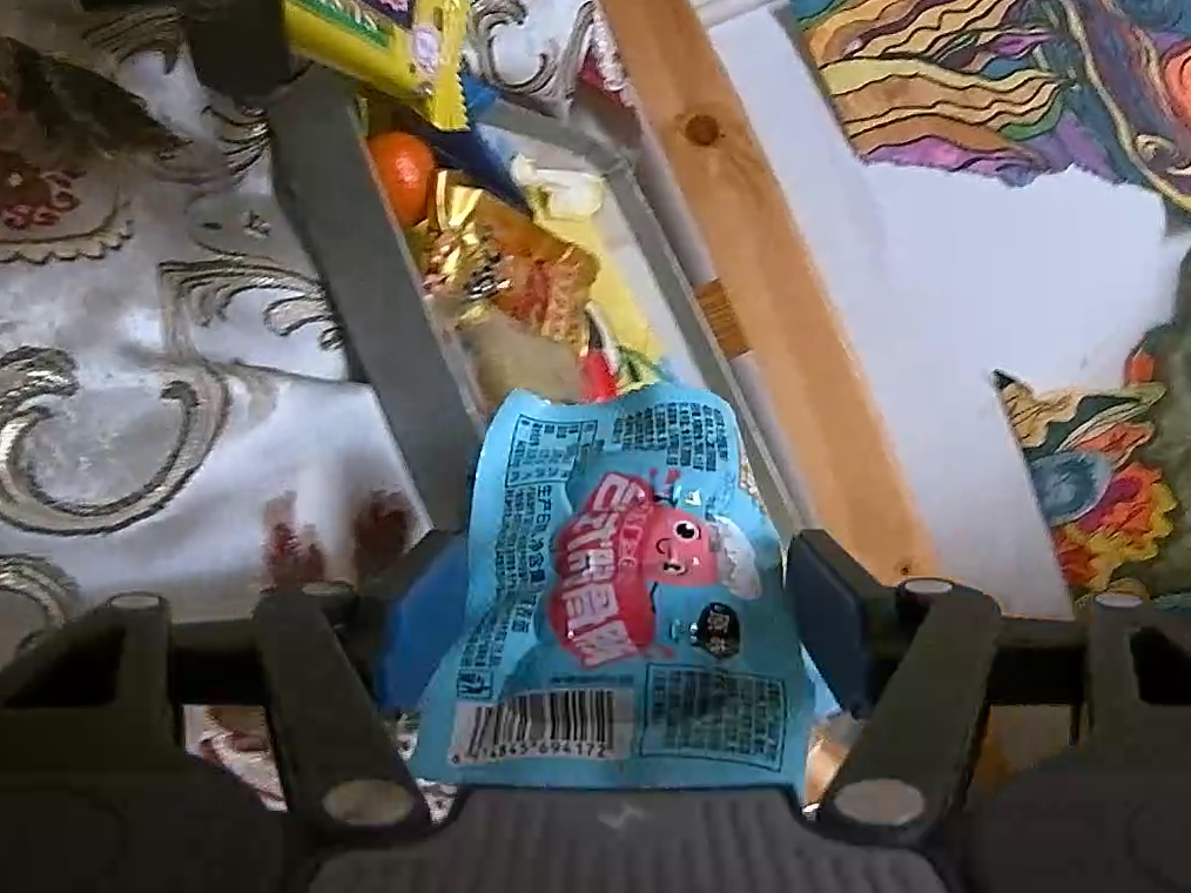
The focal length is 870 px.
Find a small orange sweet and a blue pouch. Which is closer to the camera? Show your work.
Small orange sweet: pixel (404, 161), depth ≈ 29.0 cm
Blue pouch: pixel (626, 644), depth ≈ 12.7 cm
Depths: 12.7 < 29.0
Answer: blue pouch
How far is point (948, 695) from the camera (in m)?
0.075
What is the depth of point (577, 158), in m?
0.470
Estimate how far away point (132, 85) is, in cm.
23.8
